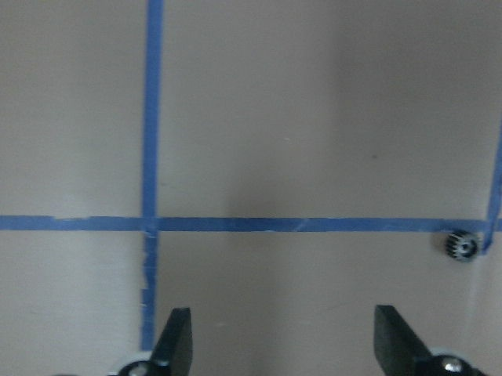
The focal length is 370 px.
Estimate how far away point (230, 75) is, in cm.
23.1
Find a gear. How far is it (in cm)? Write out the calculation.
Position in the image: (463, 243)
Edge pixels: (462, 230), (462, 261)
Apparent span = 261 − 230 = 31 px
Real span ≈ 2.3 cm
Distance from the camera = focal length × real span / apparent span = 370 × 2.3 / 31 = 27.5 cm
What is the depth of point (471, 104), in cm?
24.6
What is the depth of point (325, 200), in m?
0.253
